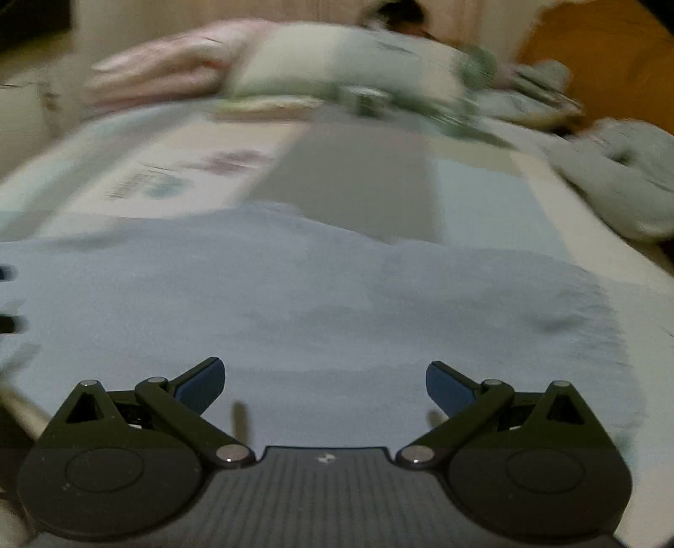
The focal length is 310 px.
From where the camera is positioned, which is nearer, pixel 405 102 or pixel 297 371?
pixel 297 371

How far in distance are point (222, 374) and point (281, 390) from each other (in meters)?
0.061

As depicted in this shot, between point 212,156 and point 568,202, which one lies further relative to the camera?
point 212,156

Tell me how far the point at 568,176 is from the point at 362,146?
400 millimetres

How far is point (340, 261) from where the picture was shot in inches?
10.12

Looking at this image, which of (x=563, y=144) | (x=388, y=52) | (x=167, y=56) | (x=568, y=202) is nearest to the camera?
(x=568, y=202)

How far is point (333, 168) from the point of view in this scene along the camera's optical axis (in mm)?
418

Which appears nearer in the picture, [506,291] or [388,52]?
[506,291]

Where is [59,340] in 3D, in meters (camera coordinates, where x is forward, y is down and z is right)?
(0.207, 0.046, -0.246)

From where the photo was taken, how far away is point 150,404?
0.071 m

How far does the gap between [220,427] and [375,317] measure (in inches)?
5.02

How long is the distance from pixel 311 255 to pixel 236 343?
100 mm

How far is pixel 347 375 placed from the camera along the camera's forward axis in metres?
0.189

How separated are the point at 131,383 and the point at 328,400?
5.54 inches

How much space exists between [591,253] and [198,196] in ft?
1.705

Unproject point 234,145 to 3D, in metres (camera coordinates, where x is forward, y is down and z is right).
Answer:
(0.507, -0.262, -0.167)

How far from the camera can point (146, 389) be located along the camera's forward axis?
0.259 ft

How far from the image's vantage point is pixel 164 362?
0.649ft

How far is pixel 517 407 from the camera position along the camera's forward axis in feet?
0.246

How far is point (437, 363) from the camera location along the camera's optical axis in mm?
128

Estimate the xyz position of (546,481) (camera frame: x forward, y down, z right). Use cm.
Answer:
(3.8, 3.5, 4.0)

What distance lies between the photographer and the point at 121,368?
0.193 meters

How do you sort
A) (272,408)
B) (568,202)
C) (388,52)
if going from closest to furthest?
1. (272,408)
2. (568,202)
3. (388,52)
